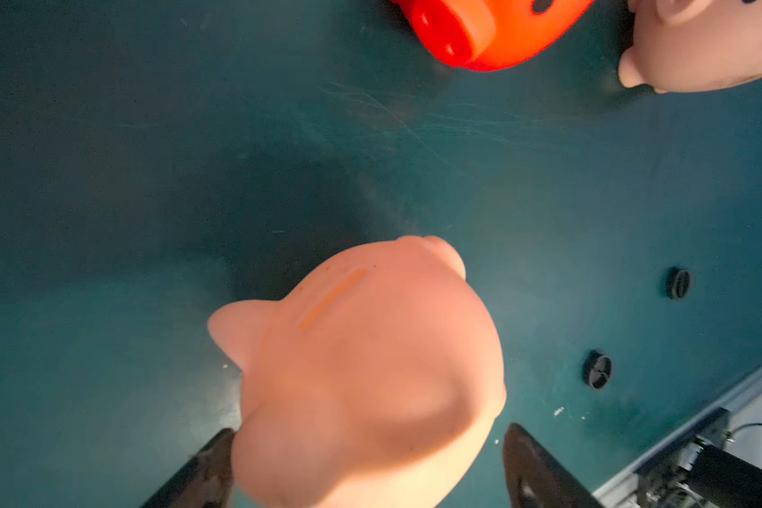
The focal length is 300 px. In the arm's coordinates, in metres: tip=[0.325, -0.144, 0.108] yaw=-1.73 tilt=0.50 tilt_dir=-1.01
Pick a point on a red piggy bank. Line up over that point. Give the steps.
Red piggy bank: pixel (486, 16)
Where the gripper would land: (309, 318)
Offset right in the image: about 0.062 m
Offset up in the image: about 0.133 m
Image right, in the arm's axes = (cos(yaw), sin(yaw)) = (cos(-1.73), sin(-1.73)) = (-0.159, -0.987)
Image up, in the arm's axes = (-sin(yaw), cos(yaw)) = (0.987, -0.159)
Move = offset right * image right + offset up * image up = 0.062 * (-0.159, -0.987) + 0.133 * (0.987, -0.159) = (0.121, -0.082) m
New position = tip + move = (0.325, -0.144) + (0.121, -0.082) = (0.446, -0.226) m
Distance to move = sqrt(0.121^2 + (-0.082)^2) = 0.146 m
Lined up to begin with (within 0.02 m)? 0.146 >= 0.02, so no
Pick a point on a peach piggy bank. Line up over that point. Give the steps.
Peach piggy bank: pixel (719, 22)
Where the gripper would land: (309, 318)
Offset right in the image: about 0.241 m
Offset up in the image: about 0.166 m
Image right, in the arm's axes = (cos(yaw), sin(yaw)) = (cos(-1.73), sin(-1.73)) = (-0.159, -0.987)
Image up, in the arm's axes = (-sin(yaw), cos(yaw)) = (0.987, -0.159)
Move = offset right * image right + offset up * image up = 0.241 * (-0.159, -0.987) + 0.166 * (0.987, -0.159) = (0.126, -0.264) m
New position = tip + move = (0.325, -0.144) + (0.126, -0.264) = (0.451, -0.408) m
Distance to move = sqrt(0.126^2 + (-0.264)^2) = 0.293 m
Lined up to begin with (within 0.02 m)? 0.293 >= 0.02, so no
